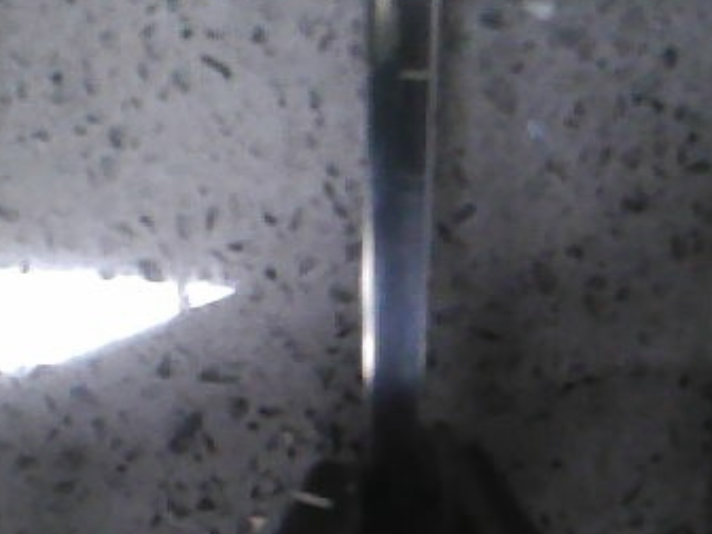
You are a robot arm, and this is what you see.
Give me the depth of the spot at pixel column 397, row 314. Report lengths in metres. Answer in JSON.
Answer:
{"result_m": 0.121}
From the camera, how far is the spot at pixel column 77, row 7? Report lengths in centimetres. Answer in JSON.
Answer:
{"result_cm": 11.5}
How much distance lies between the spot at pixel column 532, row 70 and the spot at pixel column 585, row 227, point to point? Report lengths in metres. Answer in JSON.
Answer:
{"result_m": 0.019}
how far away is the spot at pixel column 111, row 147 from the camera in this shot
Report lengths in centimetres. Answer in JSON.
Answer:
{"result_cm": 11.7}
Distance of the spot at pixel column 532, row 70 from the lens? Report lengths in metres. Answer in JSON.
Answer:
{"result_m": 0.116}
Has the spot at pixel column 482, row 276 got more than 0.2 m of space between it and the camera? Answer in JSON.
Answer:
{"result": false}
